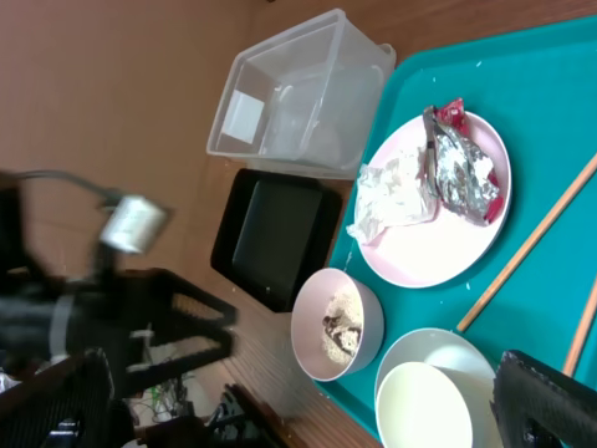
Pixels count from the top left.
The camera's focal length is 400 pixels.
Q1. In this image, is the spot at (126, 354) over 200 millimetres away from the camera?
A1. yes

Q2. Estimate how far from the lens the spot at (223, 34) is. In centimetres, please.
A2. 94.0 centimetres

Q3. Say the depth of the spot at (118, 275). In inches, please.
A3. 10.8 inches

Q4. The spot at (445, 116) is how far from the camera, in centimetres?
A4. 39.0 centimetres

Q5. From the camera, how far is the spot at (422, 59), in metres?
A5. 0.468 metres

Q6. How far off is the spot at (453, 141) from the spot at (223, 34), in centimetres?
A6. 75.7 centimetres

